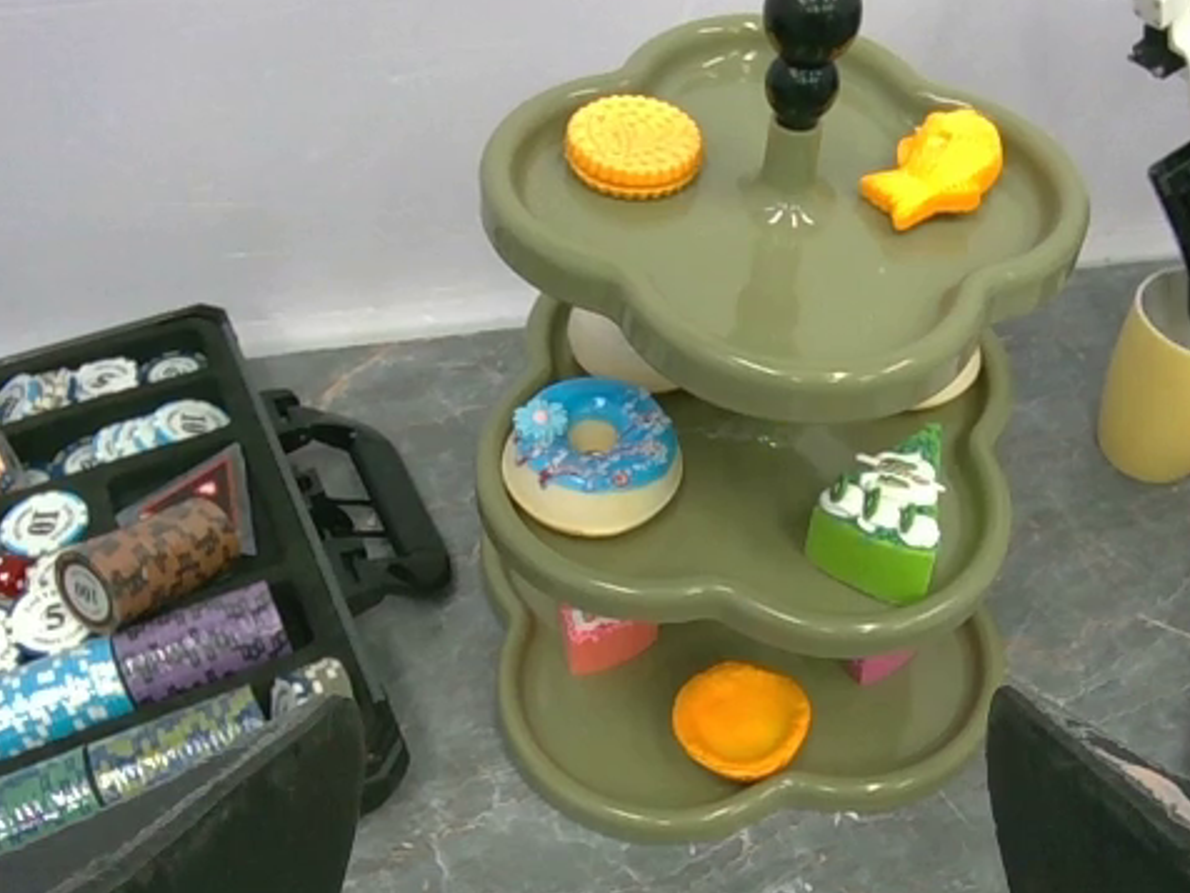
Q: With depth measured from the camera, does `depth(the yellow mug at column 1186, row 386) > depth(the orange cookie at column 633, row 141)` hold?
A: yes
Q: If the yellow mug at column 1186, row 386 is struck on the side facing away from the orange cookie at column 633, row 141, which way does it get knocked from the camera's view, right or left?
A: left
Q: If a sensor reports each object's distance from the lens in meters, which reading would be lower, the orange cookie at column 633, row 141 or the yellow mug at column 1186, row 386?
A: the orange cookie
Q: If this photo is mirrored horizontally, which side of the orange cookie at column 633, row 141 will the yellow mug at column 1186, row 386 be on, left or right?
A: left
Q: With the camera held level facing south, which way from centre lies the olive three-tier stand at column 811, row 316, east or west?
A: west
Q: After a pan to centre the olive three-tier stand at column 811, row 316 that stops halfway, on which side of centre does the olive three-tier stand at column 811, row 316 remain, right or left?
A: right
